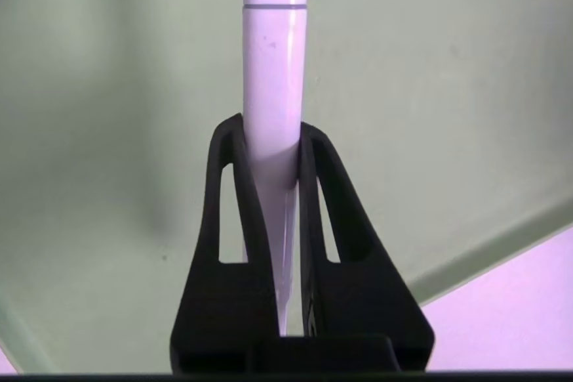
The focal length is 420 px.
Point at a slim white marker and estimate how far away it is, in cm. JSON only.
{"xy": [274, 61], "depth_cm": 10.3}
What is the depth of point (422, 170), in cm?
22.6
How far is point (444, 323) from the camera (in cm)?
24.2
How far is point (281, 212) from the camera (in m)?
0.114
